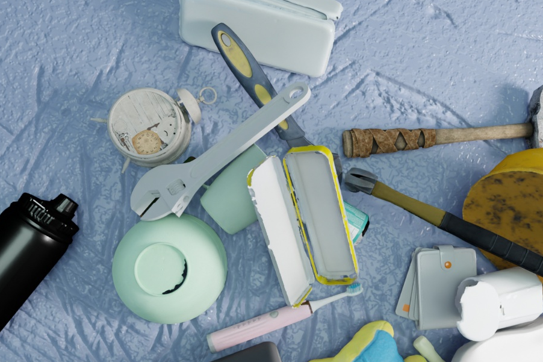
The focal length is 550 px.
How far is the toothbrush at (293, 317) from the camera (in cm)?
75.3
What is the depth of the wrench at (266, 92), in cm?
74.6
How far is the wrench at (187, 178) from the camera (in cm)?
71.3
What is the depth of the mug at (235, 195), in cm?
73.1
